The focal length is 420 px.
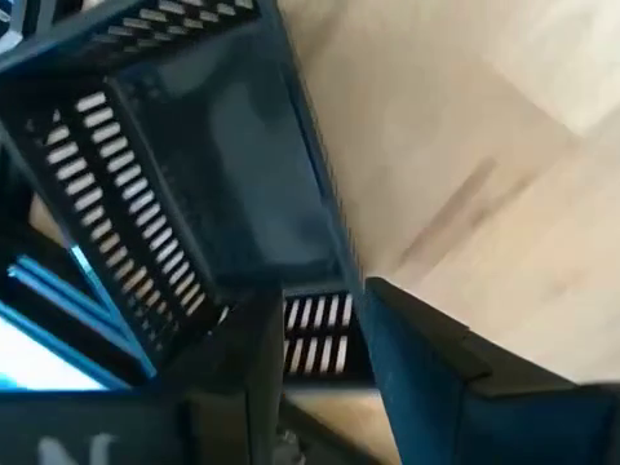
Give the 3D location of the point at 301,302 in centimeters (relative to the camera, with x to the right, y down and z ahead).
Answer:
(-0.4, 3.5, 20.6)

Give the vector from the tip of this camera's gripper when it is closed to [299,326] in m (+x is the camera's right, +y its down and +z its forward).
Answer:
(-0.009, 0.025, 0.087)

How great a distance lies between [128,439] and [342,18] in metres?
0.15

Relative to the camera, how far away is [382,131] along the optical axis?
6.60 inches

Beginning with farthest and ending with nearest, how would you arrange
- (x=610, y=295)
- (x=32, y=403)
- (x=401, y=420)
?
(x=610, y=295)
(x=401, y=420)
(x=32, y=403)

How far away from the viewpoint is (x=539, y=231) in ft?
0.57

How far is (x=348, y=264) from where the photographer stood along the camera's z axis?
0.14 metres

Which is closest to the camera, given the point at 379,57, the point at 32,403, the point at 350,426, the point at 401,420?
the point at 32,403

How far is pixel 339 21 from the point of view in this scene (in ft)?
0.50

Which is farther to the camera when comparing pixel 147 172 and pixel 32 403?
pixel 147 172

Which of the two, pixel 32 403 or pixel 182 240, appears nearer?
pixel 32 403

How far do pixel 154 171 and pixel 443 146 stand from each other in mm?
126

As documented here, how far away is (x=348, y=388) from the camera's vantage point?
0.17 m

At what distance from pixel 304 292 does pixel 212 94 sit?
10.2cm

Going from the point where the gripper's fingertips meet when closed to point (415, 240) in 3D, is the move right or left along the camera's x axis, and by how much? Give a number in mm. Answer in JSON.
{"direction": "right", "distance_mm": 42}

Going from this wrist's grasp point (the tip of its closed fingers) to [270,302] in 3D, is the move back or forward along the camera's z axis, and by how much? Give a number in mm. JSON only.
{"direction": "back", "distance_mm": 22}

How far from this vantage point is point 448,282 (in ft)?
0.64

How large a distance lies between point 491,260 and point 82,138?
176 millimetres

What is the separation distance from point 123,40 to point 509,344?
0.21 metres

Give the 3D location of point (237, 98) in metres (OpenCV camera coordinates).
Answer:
(-0.030, -0.055, 0.171)

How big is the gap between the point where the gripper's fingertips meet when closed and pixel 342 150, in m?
0.08

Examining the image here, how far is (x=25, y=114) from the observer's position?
0.14 meters

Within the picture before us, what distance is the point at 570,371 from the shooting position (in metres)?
0.20

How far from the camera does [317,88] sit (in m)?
0.17

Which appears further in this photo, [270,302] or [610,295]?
[610,295]

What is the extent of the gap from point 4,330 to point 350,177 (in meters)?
0.24

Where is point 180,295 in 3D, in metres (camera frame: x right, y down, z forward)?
(-0.062, 0.030, 0.197)
